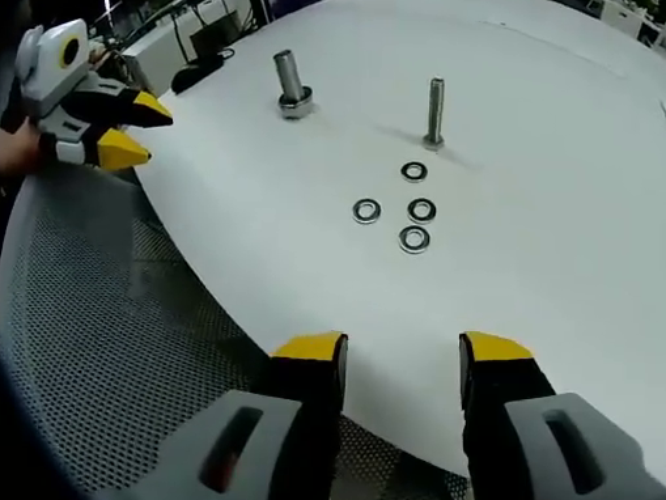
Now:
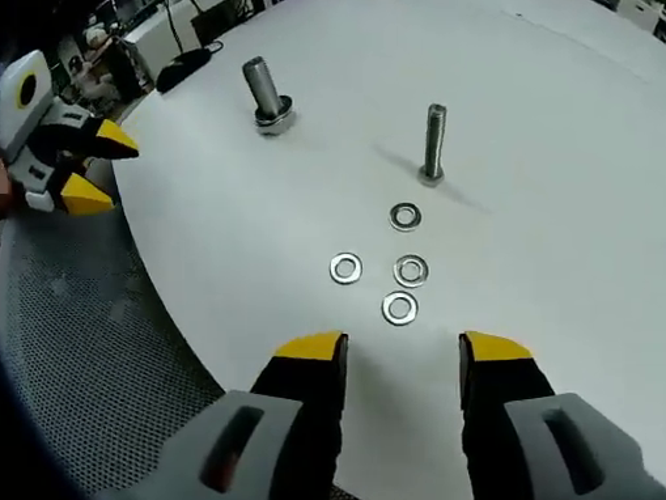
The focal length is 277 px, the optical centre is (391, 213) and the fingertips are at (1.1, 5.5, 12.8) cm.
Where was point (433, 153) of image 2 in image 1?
[435, 121]
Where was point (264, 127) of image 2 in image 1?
[288, 110]
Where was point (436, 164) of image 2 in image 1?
[437, 131]
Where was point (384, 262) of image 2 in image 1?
[398, 205]
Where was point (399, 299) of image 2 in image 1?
[413, 232]
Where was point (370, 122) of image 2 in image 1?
[379, 107]
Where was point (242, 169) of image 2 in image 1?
[268, 146]
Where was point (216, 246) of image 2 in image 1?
[244, 208]
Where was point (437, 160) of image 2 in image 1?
[438, 127]
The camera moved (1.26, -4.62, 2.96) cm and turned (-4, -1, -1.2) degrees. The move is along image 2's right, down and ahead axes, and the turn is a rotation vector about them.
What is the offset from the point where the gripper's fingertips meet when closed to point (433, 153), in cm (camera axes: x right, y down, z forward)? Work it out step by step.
Match in image 1: (435, 121)
Lens distortion: too large to triangulate
Estimated depth ≈ 15.9 cm
Right of the camera = (x - centre x) * depth / focal length = (433 - 391) * 15.9 / 277 = 2.4 cm
Down from the camera = (y - centre y) * depth / focal length = (153 - 213) * 15.9 / 277 = -3.4 cm
From the fingertips = (right, down, depth) - fingertips = (2.4, -3.4, 15.9) - (1.1, 5.5, 12.8) = (1.3, -8.9, 3.1) cm
If I closed now, would that point be between the fingertips? no
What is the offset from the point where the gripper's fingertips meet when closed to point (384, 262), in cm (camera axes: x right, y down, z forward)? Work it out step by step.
Match in image 1: (398, 205)
Lens distortion: small
Corrected for the turn = (398, 205) rotated by (4, 1, 1.2) degrees = (403, 186)
Parallax in y = 186 - 262 = -76 px
Pixels from centre = 186 - 213 = -27 px
Depth = (focal length * move down - pixels from centre * move ahead) / parallax = (277 * (-4.62) - (-27) * 2.96) / (-76) = (-1279.74 - (-79.92)) / (-76) = -1199.82 / (-76) = 15.8 cm
Right of the camera = (x - centre x) * depth / focal length = (384 - 391) * 15.8 / 277 = -0.4 cm
Down from the camera = (y - centre y) * depth / focal length = (262 - 213) * 15.8 / 277 = 2.8 cm
From the fingertips = (right, down, depth) - fingertips = (-0.4, 2.8, 15.8) - (1.1, 5.5, 12.8) = (-1.5, -2.7, 3.0) cm
If I closed now, would that point be between the fingertips? no
